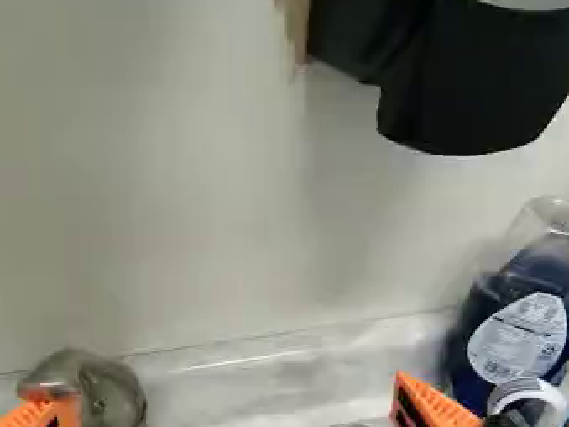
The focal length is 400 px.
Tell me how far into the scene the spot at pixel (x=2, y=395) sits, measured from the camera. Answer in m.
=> About 0.301 metres.
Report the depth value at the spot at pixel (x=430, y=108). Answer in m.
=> About 0.202 metres.
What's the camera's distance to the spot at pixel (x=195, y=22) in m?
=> About 0.240 metres.
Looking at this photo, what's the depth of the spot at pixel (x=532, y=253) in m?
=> About 0.335 metres.
